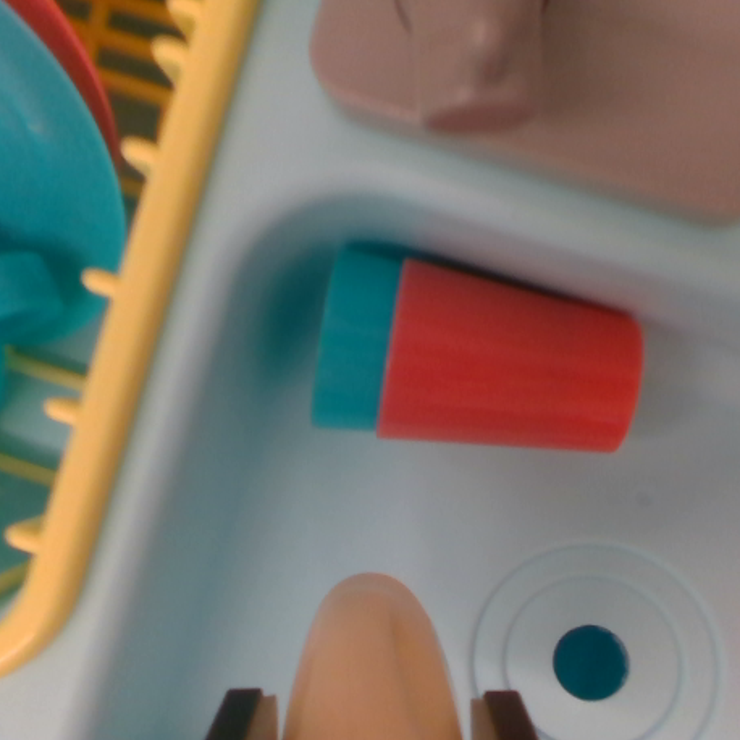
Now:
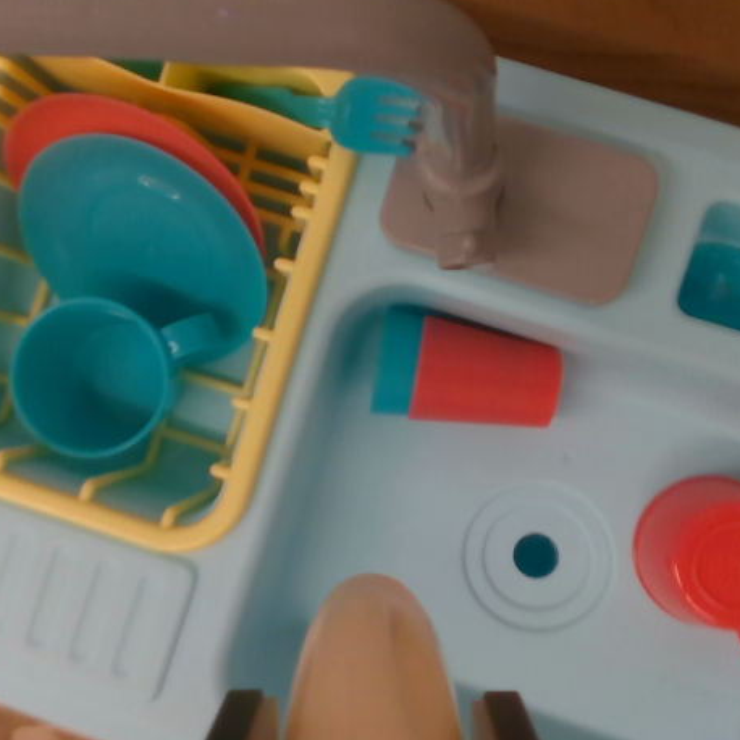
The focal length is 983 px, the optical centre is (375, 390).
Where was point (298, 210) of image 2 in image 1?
[163, 47]
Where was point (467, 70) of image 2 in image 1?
out of view
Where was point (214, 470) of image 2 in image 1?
[11, 537]
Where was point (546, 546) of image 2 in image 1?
[609, 649]
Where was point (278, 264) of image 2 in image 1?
[128, 149]
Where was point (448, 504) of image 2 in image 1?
[446, 576]
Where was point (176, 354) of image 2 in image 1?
out of view
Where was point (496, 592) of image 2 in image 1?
hidden
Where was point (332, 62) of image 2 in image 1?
out of view
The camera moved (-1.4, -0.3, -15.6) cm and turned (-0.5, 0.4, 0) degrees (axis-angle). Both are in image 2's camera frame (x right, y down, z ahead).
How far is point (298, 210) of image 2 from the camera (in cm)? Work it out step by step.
Same point in image 1: (163, 47)
Lens distortion: small
With the camera's turn undone = (163, 47) rotated by (0.5, -0.4, 0) degrees = (155, 37)
Shift in y = 37 - 210 = -173 px
Pixels from centre = 37 - 390 = -353 px
Depth = (focal length * move down - pixels from centre * move ahead) / shift = (983 * (-0.3) - (-353) * (-15.6)) / (-173) = (-294.9 - 5506.8) / (-173) = -5801.7 / (-173) = 33.5 cm
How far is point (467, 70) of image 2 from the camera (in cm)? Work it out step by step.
Same point in image 1: out of view, so can't triangulate
Estimated depth ≈ 20.5 cm
